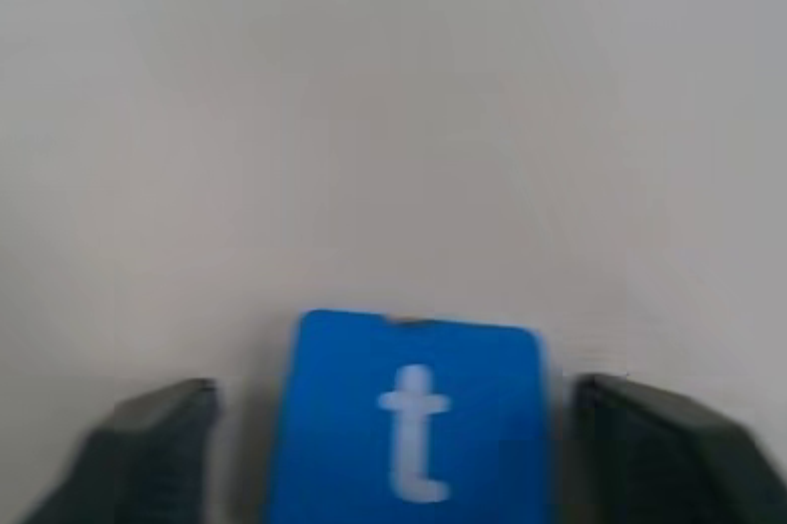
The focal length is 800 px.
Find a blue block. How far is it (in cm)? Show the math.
Pixel: (413, 433)
Opposite edges: (278, 437), (549, 462)
Size in pixels = sqrt((549 - 278)^2 + (462 - 437)^2) = 272 px
Physical size: about 3.2 cm
Depth = focal length * physical size / size in pixels = 800 * 3.2 / 272 = 9.4 cm
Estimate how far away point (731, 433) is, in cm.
7.7
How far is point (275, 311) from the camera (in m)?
0.113
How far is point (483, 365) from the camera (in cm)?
10.0
